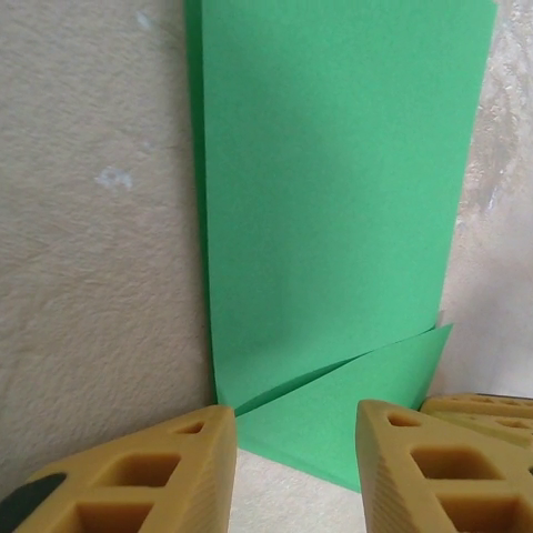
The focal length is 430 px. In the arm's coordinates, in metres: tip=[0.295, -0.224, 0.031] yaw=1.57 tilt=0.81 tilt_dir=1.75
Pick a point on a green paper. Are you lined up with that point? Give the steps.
Green paper: at (304, 430)
Going straight down, the gripper lands at: (249, 394)
Error right in the picture ≈ 0.020 m
Error up in the picture ≈ -0.022 m
Picture right, in the arm's axes = (cos(yaw), sin(yaw)) = (cos(1.57), sin(1.57)) = (0.001, 1.000)
Picture up, in the arm's axes = (-sin(yaw), cos(yaw)) = (-1.000, 0.001)
Move = error right × picture right + error up × picture up = 0.020 × (0.001, 1.000) + (-0.022) × (-1.000, 0.001) = (0.022, 0.020) m
Goal = tip + move = (0.295, -0.224) + (0.022, 0.020) = (0.317, -0.204) m
Length of the move = √(0.022² + 0.020²) = 0.030 m
Lined up (within 0.02 m)? 0.030 ≥ 0.02, so no
